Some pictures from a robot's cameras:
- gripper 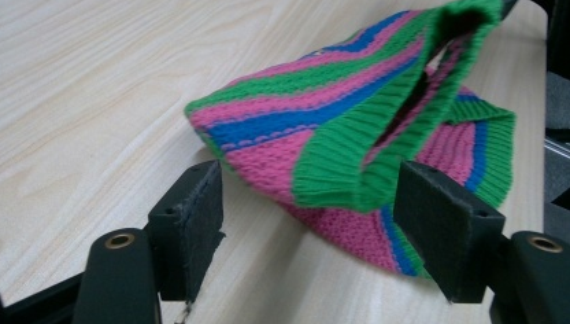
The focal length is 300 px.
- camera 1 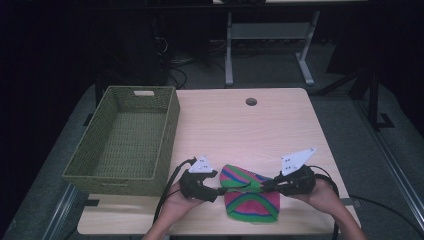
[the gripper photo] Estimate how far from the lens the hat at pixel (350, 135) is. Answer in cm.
The depth is 12.8 centimeters.

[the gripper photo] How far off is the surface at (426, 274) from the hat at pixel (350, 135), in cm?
Close to 8.0 centimeters.

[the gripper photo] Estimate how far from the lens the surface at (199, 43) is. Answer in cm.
Maybe 21.6 centimeters.

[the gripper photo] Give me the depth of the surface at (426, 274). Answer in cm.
That's 14.5 centimeters.

